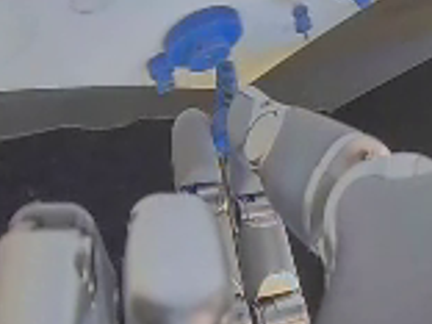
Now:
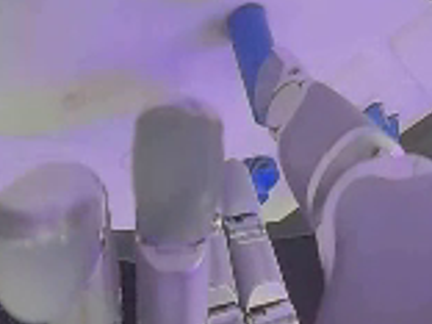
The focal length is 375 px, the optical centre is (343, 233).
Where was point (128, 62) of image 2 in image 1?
out of view
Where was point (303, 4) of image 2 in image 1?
out of view
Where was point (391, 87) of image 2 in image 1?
out of view
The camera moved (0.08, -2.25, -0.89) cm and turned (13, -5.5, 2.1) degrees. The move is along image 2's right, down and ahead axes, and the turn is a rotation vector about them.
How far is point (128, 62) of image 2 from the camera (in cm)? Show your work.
In image 1: out of view, so can't triangulate
Depth by eye ≈ 13.3 cm
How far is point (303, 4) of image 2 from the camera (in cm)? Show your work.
In image 1: out of view, so can't triangulate
Depth by eye ≈ 16.0 cm
